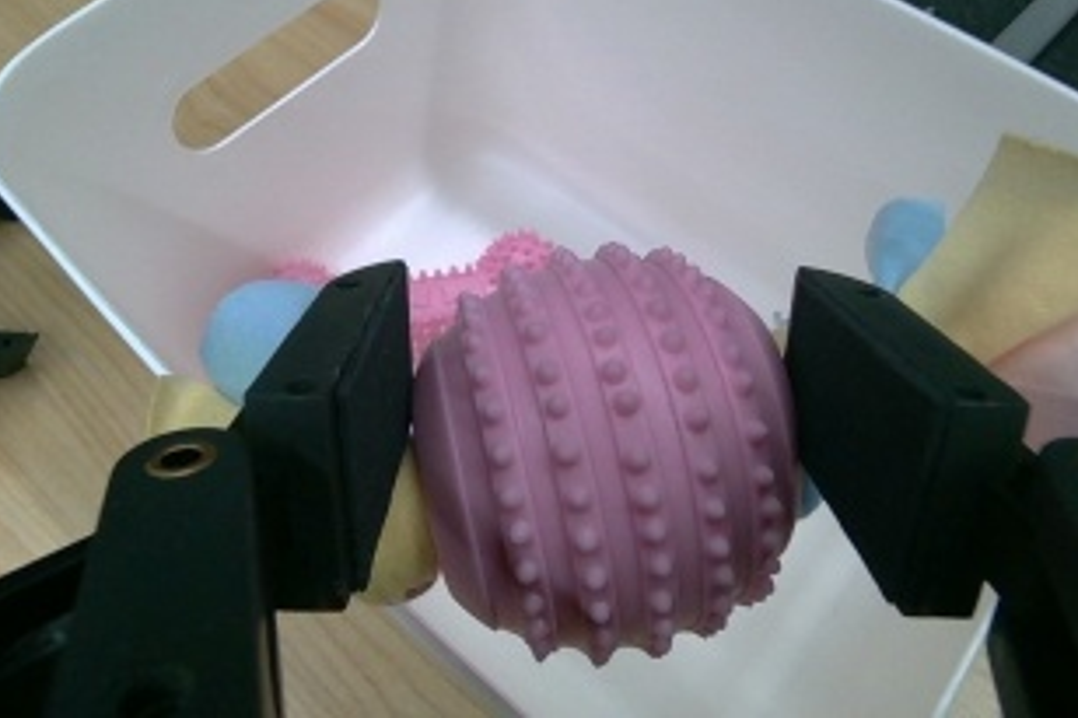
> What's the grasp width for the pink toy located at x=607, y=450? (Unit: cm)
4.5 centimetres.
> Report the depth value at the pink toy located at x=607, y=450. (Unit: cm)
8.7 centimetres.
